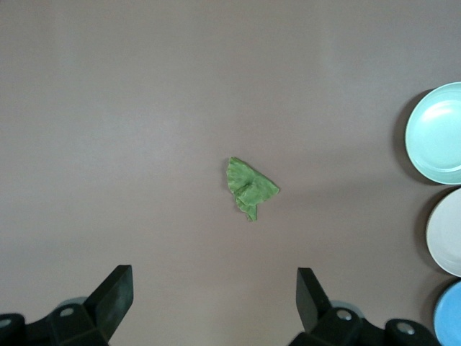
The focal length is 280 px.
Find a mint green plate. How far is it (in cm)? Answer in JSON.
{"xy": [433, 136], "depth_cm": 56.0}
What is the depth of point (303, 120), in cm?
56.7
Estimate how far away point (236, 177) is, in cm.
56.1
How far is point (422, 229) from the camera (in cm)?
58.5
